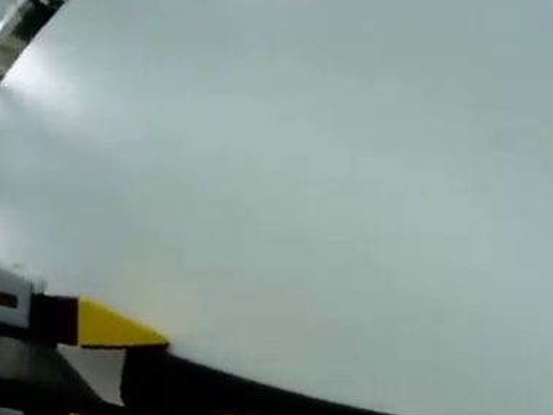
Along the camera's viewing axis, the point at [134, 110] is 8.7 inches out.
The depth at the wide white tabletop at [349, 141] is 6.4 inches.
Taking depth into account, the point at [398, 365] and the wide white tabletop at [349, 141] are 4.5 inches apart.
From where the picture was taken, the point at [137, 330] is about 4.9 inches away.
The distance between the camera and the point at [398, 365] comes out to 4.6 inches.
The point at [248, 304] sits 5.6 inches from the camera.
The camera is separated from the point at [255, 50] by 8.2 inches.
